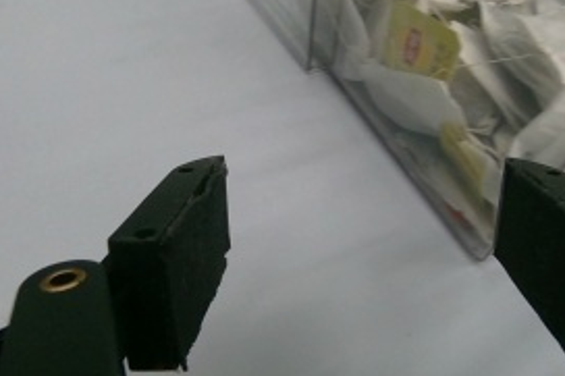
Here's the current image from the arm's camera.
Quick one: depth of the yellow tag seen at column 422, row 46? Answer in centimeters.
Approximately 16.4 centimeters
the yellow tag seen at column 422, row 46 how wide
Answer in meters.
Approximately 0.020 meters
